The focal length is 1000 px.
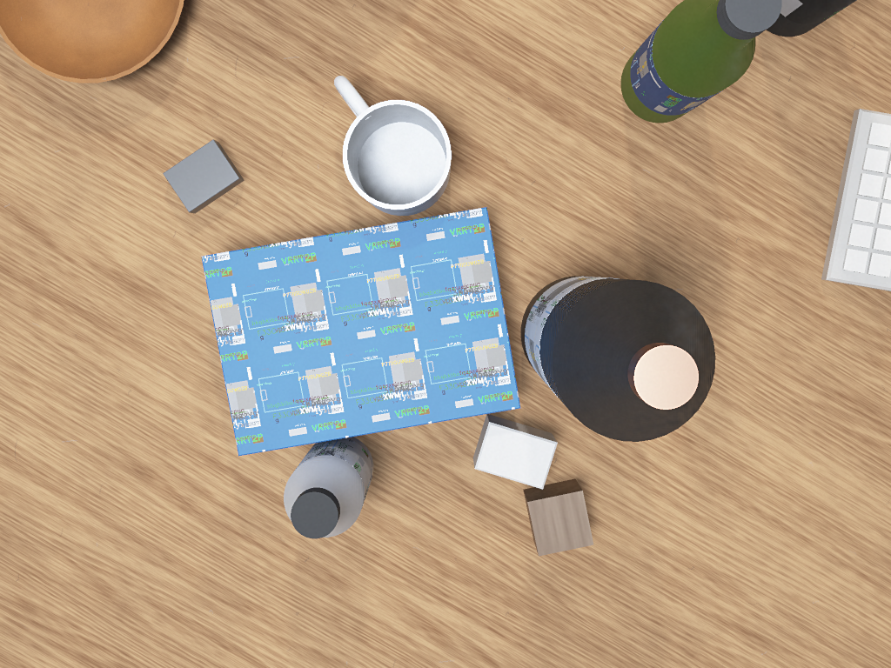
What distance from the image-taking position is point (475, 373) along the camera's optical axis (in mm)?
713

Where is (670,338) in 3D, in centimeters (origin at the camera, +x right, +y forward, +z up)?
(11.0, 49.1, -0.2)

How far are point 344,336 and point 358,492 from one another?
0.11 m

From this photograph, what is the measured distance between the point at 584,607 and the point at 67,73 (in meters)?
0.56

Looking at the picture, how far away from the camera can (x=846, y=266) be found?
753 millimetres

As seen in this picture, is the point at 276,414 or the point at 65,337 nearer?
the point at 276,414

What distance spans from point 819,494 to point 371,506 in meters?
0.35

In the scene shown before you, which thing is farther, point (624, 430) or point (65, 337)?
point (65, 337)

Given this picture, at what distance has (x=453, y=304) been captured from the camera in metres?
0.71

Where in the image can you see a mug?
(395, 153)

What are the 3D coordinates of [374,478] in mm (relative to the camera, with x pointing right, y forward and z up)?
(-55, 781, -113)

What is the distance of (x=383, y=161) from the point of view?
0.76 metres

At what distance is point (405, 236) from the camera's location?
707mm

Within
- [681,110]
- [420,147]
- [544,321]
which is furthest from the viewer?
[420,147]

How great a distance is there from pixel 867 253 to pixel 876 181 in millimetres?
54

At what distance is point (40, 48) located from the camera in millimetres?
740

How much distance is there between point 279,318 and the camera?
0.71 metres

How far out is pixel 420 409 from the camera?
2.346 ft

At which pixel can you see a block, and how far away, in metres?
[514, 451], 0.735 metres
